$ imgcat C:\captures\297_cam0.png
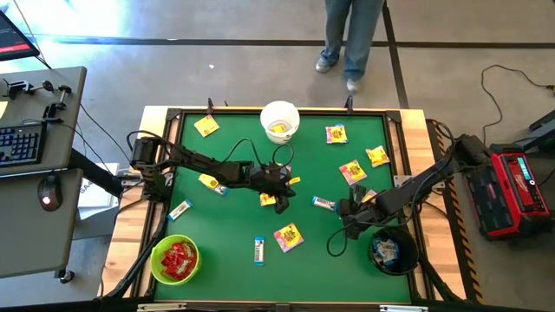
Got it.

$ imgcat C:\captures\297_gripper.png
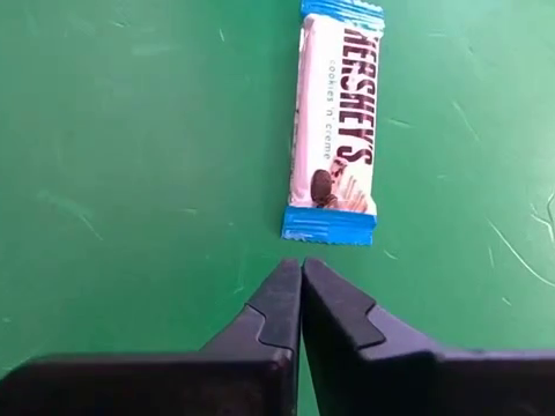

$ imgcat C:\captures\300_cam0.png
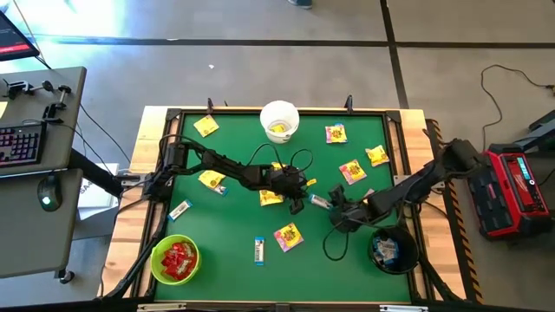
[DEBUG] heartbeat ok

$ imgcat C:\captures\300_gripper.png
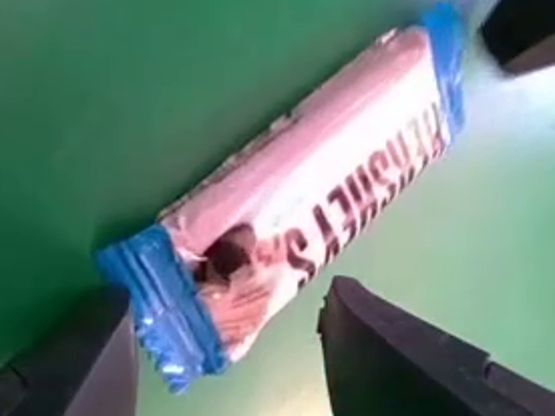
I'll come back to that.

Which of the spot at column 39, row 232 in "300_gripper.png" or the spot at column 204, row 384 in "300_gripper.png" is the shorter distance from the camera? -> the spot at column 39, row 232 in "300_gripper.png"
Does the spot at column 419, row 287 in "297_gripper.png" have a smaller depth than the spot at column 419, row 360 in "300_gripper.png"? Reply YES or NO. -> NO
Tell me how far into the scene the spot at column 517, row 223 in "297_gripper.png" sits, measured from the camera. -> around 152 millimeters
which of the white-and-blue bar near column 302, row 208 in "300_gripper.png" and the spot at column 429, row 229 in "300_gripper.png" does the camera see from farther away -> the spot at column 429, row 229 in "300_gripper.png"
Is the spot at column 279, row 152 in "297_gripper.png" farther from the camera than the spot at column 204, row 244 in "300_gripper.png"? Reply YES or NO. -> YES
